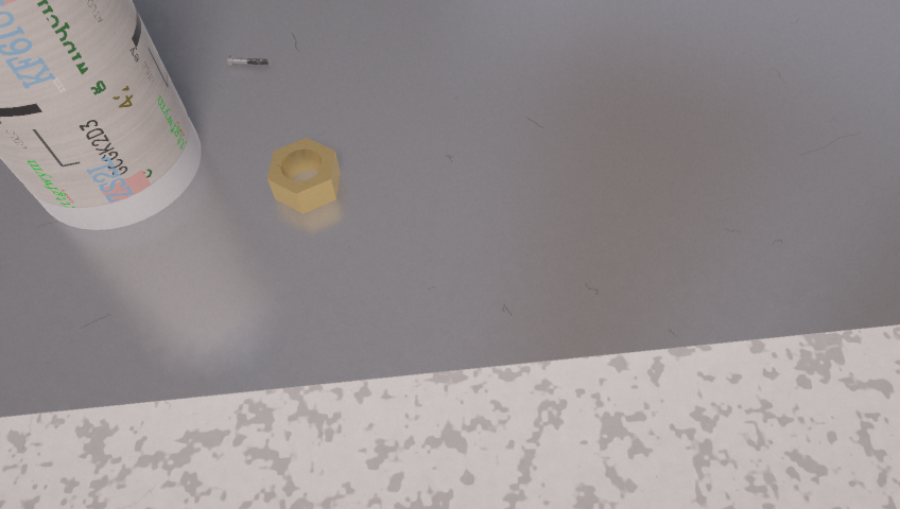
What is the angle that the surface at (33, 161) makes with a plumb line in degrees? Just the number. 0
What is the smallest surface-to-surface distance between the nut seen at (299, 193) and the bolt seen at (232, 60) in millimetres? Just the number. 64
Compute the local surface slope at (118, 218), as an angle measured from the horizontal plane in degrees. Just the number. 90
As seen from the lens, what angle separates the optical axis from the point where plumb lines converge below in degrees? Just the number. 33
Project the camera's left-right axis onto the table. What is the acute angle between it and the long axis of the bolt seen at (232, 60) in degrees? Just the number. 4
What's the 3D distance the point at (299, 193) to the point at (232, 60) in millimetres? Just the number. 100
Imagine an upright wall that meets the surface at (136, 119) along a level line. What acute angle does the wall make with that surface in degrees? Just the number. 0
